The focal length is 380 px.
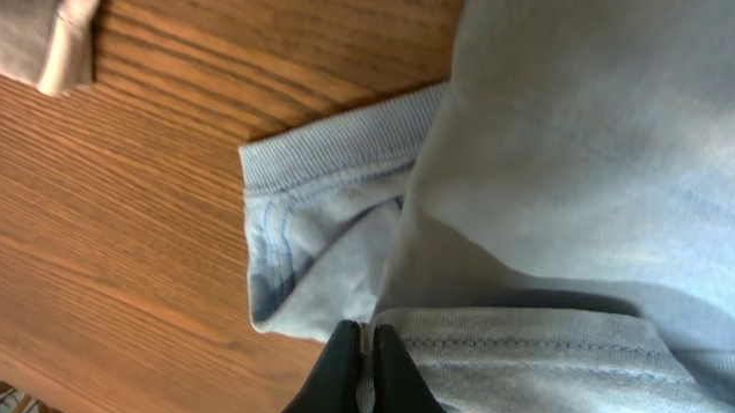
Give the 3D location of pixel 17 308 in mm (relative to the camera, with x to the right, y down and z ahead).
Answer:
(-267, 78, 285)

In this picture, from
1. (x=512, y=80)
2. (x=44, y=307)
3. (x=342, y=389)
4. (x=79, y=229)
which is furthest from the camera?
(x=44, y=307)

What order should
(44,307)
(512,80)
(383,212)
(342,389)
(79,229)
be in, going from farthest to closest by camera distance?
(44,307) > (79,229) > (383,212) > (512,80) > (342,389)

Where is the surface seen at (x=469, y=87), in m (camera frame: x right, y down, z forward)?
(0.029, -0.033, 0.105)

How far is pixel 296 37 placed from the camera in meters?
0.115

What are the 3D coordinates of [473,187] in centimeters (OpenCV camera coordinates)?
(3.2, -0.6, 11.2)

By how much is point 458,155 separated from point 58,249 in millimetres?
243

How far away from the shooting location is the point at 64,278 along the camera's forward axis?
0.784 ft

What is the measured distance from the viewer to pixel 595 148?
0.097 meters

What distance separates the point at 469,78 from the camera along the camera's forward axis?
0.104 meters

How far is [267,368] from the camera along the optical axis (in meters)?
0.217

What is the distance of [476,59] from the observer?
0.334 ft

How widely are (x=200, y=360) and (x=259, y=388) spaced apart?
0.042m

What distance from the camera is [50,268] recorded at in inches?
9.39

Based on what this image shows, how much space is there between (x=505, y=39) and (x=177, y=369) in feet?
0.901

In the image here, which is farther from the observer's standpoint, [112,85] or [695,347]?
[112,85]

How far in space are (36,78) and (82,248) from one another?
4.89 inches

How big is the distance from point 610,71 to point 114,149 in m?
0.187

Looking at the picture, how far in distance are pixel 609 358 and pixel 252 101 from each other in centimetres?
13.7

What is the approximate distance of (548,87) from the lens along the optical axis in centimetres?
9.8

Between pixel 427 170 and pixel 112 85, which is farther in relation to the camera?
pixel 112 85

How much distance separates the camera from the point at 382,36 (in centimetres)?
10.7

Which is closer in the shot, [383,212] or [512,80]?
[512,80]
